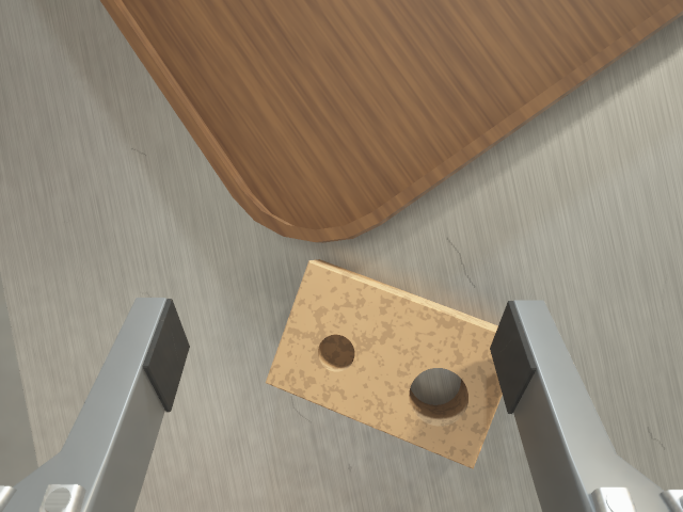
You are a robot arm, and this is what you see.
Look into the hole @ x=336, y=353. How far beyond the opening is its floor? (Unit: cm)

0.9 cm

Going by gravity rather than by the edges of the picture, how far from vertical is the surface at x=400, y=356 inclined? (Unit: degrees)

90°

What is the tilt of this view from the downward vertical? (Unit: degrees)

8°

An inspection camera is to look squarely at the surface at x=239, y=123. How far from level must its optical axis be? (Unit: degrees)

90°

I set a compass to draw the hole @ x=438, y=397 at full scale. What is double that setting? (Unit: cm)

1.9 cm

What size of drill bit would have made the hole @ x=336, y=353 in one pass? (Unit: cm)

1.3 cm

